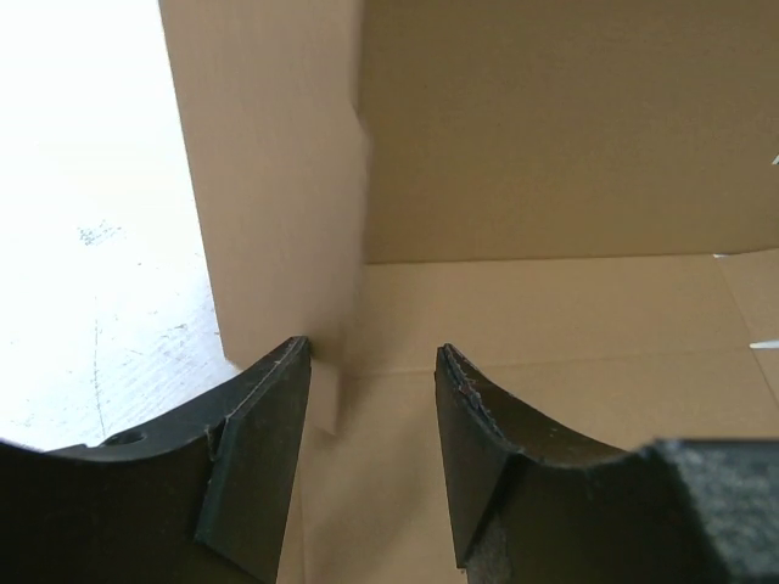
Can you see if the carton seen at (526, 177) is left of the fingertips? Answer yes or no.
No.
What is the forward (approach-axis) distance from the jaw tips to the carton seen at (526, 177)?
84 millimeters more.
